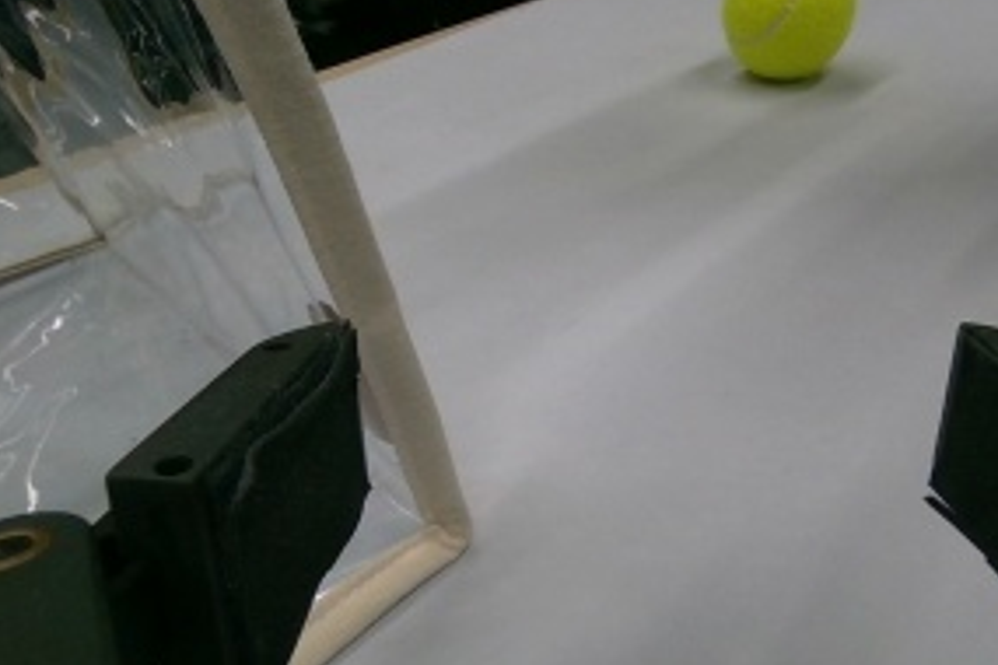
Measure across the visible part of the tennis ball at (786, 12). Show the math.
True size ≈ 6.3 cm
Opposite edges: (723, 12), (852, 12)
Size in pixels = 852 - 723 = 129 px
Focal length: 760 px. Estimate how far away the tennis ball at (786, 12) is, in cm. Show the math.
Depth = focal length · true size / size in pixels = 760 · 6.3 / 129 = 37.1 cm
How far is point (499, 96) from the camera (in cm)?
42.6
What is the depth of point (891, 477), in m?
0.182
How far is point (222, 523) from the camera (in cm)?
6.5
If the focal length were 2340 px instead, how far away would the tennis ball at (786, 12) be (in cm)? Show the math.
Depth = focal length · true size / size in pixels = 2340 · 6.3 / 129 = 114.3 cm
